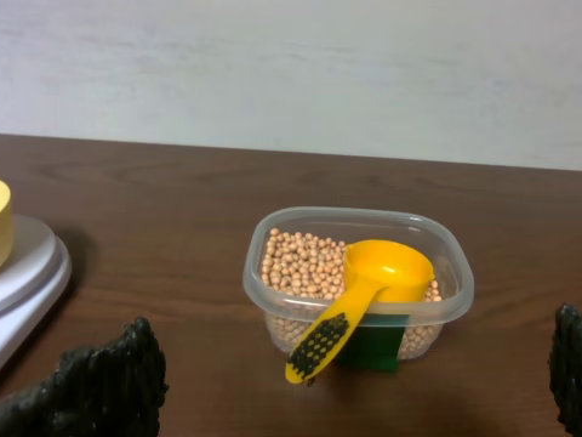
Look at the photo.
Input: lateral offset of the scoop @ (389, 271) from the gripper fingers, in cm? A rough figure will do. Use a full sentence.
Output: To be in line with the scoop @ (389, 271), the fingertips should slide 3 centimetres to the right.
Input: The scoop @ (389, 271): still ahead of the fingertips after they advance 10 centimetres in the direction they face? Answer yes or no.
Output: yes
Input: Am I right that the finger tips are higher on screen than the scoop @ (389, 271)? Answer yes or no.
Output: No.
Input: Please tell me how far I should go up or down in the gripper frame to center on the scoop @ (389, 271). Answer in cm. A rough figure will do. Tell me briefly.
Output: Move the gripper 9 centimetres down.
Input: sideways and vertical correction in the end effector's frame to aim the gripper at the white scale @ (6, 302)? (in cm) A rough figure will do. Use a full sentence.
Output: It's 23 centimetres to the left and 9 centimetres down in the gripper's frame.
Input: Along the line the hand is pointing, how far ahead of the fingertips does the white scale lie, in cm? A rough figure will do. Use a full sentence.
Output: The remaining forward travel before the fingers are even with the white scale is 15 centimetres.
